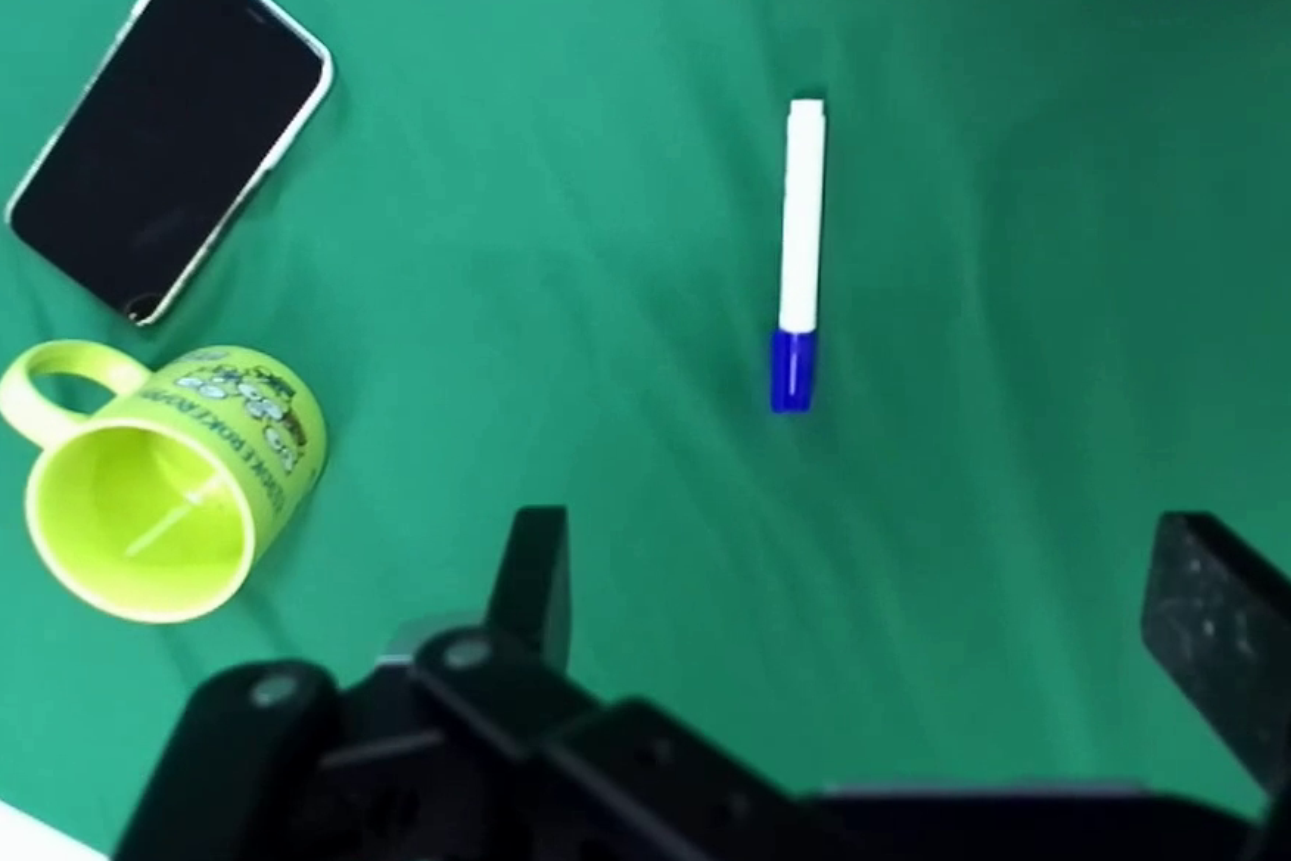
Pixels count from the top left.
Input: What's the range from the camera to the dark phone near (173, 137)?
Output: That's 44.4 centimetres.
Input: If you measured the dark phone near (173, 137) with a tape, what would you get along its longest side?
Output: around 14.7 centimetres
